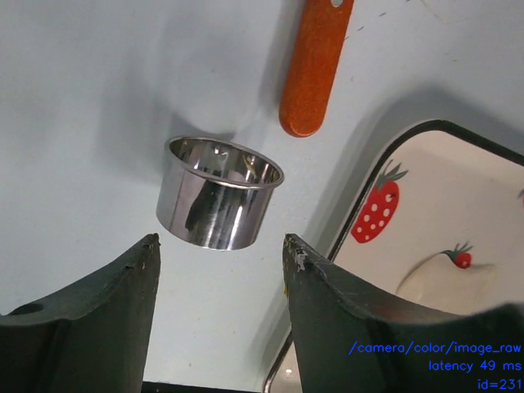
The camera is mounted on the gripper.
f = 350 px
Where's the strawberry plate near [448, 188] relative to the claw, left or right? The answer is right.
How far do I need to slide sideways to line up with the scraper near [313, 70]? Close to 4.8 cm right.
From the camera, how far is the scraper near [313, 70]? 18.4 cm.
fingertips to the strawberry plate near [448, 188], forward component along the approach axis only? 9.9 cm ahead.
